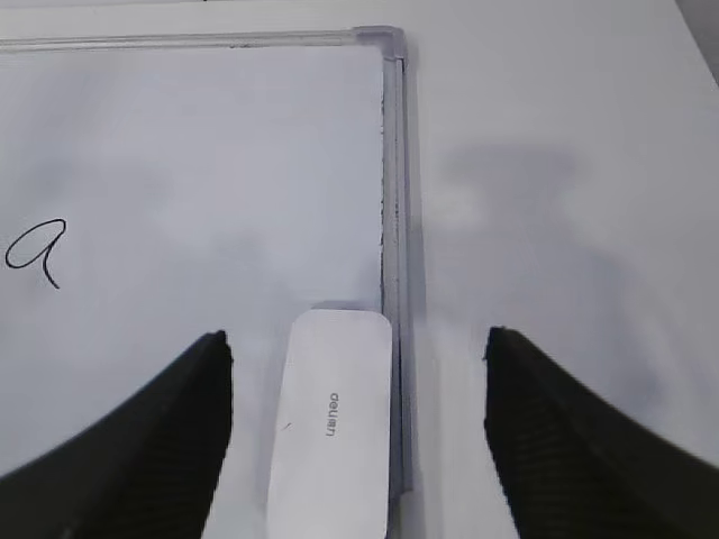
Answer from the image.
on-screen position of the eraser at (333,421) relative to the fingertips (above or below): below
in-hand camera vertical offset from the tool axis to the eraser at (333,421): 139 millimeters down
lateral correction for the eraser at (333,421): 11 millimeters to the left
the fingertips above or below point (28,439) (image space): above
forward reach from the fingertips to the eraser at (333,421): 138 millimeters
